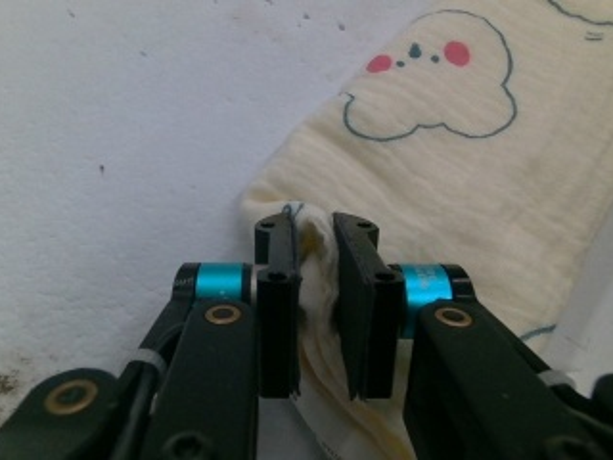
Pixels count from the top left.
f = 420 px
quick q: the surface at (485, 94) under 340 millimetres from the cam?

yes

Which is closer to the camera if you compare the surface at (439, 119) and the surface at (535, 263)?

the surface at (535, 263)

Could you estimate how far the surface at (112, 330) is from the camera (millimeters)?

98 millimetres

Has the surface at (173, 58) got more than 230 millimetres of space between it and the camera?

no

From this vantage point, how far off is the surface at (596, 282) (millimeters)?

130 millimetres

Estimate depth: the surface at (52, 115). Use millimeters.

120 millimetres

